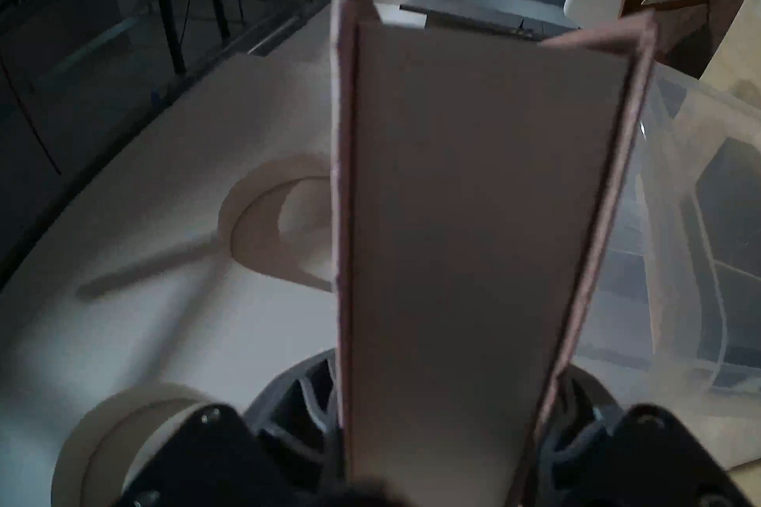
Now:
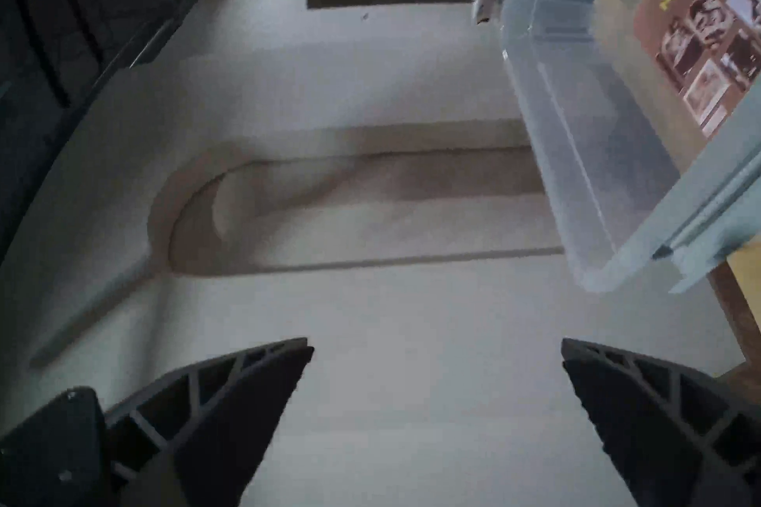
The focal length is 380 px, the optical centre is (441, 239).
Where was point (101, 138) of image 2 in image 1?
[204, 112]
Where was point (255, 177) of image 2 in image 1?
[326, 190]
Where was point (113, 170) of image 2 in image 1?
[206, 146]
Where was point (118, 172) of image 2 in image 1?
[210, 150]
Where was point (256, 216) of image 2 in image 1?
[315, 226]
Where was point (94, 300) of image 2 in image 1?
[154, 256]
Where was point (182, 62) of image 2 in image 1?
[295, 65]
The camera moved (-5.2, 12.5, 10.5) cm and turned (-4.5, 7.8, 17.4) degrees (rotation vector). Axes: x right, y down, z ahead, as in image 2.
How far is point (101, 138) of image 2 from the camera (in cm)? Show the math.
Same point in image 1: (204, 112)
Lens distortion: too large to triangulate
Estimated depth ≈ 173.7 cm
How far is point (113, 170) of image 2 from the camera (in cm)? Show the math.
Same point in image 1: (206, 146)
Lens distortion: too large to triangulate
Estimated depth ≈ 159.8 cm
